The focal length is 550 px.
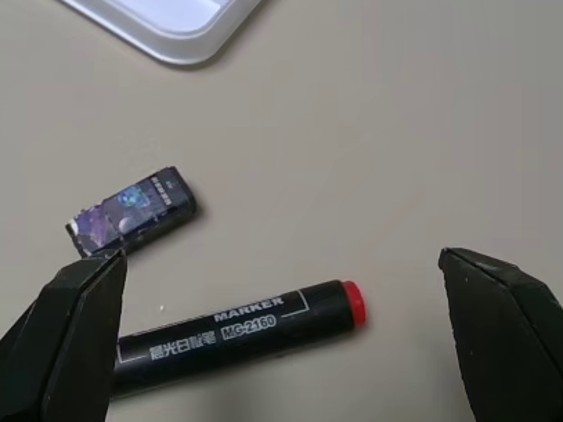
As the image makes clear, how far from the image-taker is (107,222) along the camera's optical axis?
175 millimetres

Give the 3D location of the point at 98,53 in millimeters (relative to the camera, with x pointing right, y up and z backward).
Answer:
(-68, 59, -202)

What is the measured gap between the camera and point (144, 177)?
187 millimetres

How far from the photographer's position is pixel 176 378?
163mm

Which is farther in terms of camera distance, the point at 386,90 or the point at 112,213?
the point at 386,90

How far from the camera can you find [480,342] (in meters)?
0.104

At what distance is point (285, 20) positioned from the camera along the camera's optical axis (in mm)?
218

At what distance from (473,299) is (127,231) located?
11.1 cm

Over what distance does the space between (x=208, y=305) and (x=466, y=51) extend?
0.137 metres

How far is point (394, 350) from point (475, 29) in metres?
0.130

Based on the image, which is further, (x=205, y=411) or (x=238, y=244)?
(x=238, y=244)

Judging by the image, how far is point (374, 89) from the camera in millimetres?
207

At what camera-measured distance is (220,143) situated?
0.194 meters

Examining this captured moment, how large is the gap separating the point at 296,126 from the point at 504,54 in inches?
3.42

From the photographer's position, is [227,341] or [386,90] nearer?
[227,341]

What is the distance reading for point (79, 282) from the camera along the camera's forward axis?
96 millimetres

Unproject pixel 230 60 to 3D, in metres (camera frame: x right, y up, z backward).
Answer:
(-0.020, 0.057, -0.209)
